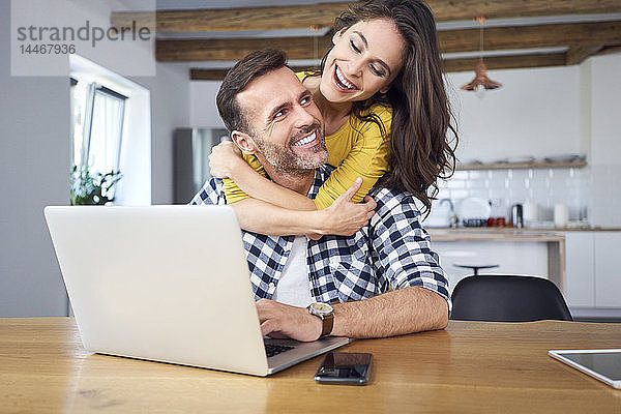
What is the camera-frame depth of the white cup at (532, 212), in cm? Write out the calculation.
Edge pixels: (530, 202), (530, 225)
Actual size parallel to the image plane: about 27.7 cm
Size in the image = 225 - 202 = 23 px
Focal length: about 620 px
Depth = focal length * actual size / size in the image = 620 * 27.7 / 23 = 746.7 cm
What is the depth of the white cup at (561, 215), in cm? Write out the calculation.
Edge pixels: (561, 203), (561, 227)
Actual size parallel to the image plane: about 26.3 cm
Size in the image = 227 - 203 = 24 px
Depth = focal length * actual size / size in the image = 620 * 26.3 / 24 = 679.4 cm
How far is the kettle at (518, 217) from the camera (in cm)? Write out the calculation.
Edge pixels: (517, 203), (517, 228)
Actual size parallel to the image plane: about 29.1 cm
Size in the image = 228 - 203 = 25 px
Depth = focal length * actual size / size in the image = 620 * 29.1 / 25 = 721.7 cm
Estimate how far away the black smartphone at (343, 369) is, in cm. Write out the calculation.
Edge pixels: (318, 367), (371, 369)
Actual size parallel to the image plane: about 8.9 cm
Size in the image = sqrt((371 - 318)^2 + (369 - 367)^2) = 53 px
Depth = focal length * actual size / size in the image = 620 * 8.9 / 53 = 104.1 cm
